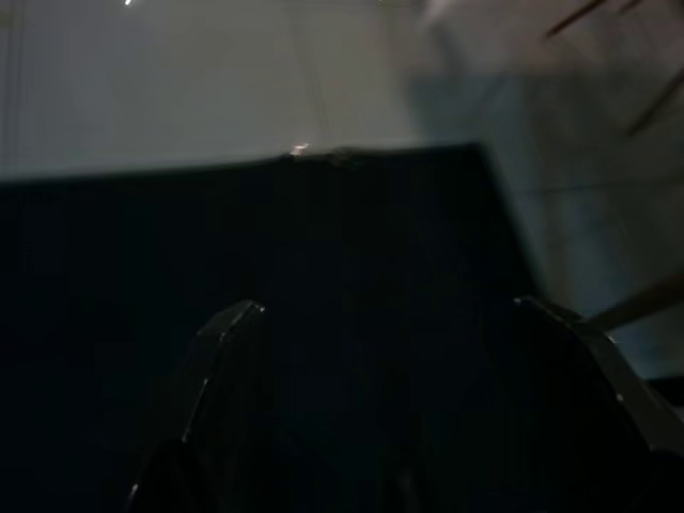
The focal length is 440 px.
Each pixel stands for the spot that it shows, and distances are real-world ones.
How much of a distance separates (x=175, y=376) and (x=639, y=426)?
0.08 meters

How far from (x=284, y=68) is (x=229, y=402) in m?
0.94

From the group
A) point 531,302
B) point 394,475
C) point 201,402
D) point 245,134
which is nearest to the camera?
point 201,402

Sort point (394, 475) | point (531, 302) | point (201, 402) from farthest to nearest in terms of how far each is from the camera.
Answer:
point (394, 475), point (531, 302), point (201, 402)

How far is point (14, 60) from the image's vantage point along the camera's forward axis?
777mm

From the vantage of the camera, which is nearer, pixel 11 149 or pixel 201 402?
pixel 201 402

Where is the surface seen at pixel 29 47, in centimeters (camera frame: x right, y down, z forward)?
(-58.5, -38.1, 79.4)

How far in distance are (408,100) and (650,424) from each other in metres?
0.97

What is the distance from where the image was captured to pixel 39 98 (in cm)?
76.1

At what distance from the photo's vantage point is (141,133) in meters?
0.79

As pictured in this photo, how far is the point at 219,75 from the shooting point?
2.867 feet

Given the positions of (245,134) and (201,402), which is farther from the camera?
(245,134)

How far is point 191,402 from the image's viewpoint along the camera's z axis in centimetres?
7.1

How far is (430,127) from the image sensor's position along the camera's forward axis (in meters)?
0.94

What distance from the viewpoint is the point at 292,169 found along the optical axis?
2.683 ft

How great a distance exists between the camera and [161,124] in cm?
80.7

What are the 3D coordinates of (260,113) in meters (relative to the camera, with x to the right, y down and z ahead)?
(-0.171, -0.278, 0.857)

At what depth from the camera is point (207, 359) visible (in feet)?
0.26

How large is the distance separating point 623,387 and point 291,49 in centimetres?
99.6

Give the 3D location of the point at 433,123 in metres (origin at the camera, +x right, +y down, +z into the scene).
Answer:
(0.192, -0.287, 0.951)

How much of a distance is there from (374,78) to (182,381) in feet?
3.22

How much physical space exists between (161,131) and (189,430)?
0.84m
